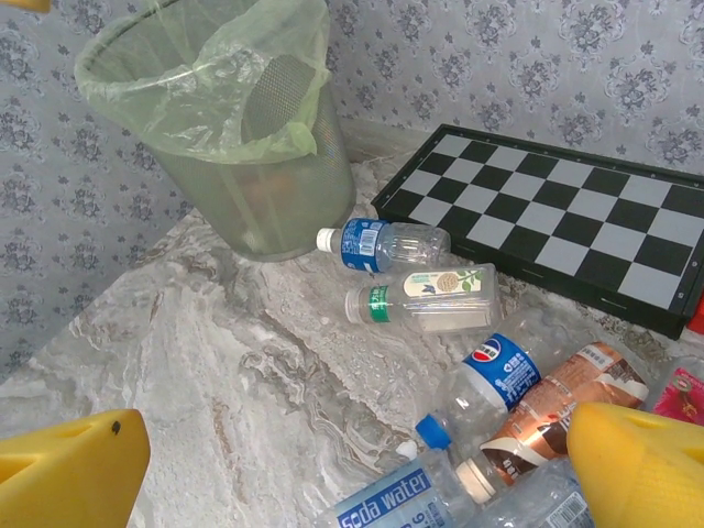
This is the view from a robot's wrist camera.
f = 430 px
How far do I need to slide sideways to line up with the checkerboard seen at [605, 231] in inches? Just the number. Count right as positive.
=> 10.3
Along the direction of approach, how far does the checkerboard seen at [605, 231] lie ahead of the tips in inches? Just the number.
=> 13.6
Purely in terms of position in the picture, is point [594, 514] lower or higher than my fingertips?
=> lower
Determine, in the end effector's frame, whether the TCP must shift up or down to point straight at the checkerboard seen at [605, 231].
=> down
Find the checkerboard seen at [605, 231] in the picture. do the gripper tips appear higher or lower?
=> lower
